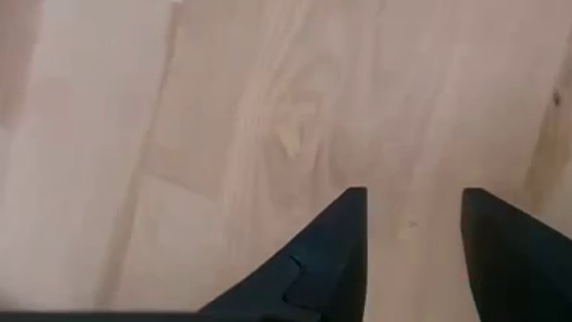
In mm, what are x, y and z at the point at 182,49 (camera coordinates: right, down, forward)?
(-53, -58, 265)

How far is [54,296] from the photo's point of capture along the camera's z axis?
0.31m

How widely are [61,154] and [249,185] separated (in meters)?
0.12

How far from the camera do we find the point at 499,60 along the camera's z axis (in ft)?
0.65

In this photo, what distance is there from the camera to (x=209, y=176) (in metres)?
0.26

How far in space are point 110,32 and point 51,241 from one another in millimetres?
126

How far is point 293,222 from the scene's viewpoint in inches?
9.68

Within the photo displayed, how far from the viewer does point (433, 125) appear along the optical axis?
0.699ft

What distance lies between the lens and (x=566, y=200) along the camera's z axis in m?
0.19

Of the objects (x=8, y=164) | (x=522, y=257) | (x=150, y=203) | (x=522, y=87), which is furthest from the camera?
(x=8, y=164)

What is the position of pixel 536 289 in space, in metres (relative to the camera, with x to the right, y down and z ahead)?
(0.035, 0.018, 0.066)

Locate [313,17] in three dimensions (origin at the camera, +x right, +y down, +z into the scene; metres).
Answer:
(0.013, -0.069, 0.234)

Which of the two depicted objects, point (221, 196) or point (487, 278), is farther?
point (221, 196)

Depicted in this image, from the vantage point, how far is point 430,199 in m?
0.22

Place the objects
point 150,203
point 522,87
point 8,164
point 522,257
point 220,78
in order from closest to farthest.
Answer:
point 522,257
point 522,87
point 220,78
point 150,203
point 8,164

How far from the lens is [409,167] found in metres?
0.22

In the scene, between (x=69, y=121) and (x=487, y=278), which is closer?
(x=487, y=278)

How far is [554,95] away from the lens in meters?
0.19

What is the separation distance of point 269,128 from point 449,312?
0.12 meters

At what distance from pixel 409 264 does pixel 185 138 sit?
0.13 metres

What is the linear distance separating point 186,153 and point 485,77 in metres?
0.15

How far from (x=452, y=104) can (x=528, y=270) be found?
0.501 feet

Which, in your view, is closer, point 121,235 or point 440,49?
point 440,49
